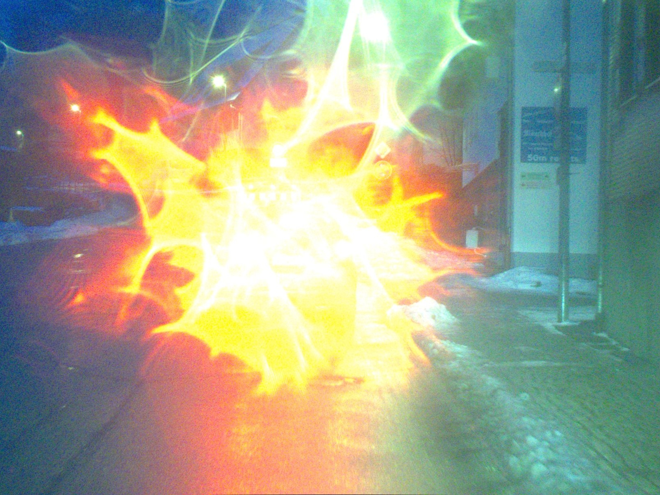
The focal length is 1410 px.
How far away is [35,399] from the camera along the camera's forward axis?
1162 cm

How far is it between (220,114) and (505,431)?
4545 centimetres

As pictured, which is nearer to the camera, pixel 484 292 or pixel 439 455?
pixel 439 455

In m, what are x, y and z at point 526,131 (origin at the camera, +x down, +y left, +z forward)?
(-2.16, -3.67, 26.51)

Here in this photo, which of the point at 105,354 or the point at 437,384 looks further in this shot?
the point at 105,354

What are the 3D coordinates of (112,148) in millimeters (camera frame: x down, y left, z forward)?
(-3806, 8430, 54768)

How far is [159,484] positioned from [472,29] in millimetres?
41229

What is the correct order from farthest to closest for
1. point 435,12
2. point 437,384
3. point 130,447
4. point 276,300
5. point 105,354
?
1. point 435,12
2. point 276,300
3. point 105,354
4. point 437,384
5. point 130,447

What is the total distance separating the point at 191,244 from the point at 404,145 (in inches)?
1088

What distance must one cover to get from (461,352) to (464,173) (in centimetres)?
2984

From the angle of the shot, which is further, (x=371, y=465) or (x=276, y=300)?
(x=276, y=300)

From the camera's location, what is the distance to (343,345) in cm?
1716

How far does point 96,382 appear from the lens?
12.8 metres

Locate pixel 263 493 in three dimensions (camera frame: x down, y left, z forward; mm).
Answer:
(1380, 376, 7988)

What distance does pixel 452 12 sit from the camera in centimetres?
4746

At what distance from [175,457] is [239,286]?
8.39 m

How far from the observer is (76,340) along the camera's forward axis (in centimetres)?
1637

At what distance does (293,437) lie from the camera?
32.6 feet

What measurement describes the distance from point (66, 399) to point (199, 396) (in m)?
1.18

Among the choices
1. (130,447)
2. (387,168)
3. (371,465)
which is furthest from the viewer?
(387,168)

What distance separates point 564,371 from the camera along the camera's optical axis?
1270 cm

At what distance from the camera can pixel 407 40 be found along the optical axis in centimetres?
5483

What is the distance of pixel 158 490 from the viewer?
8.10 meters
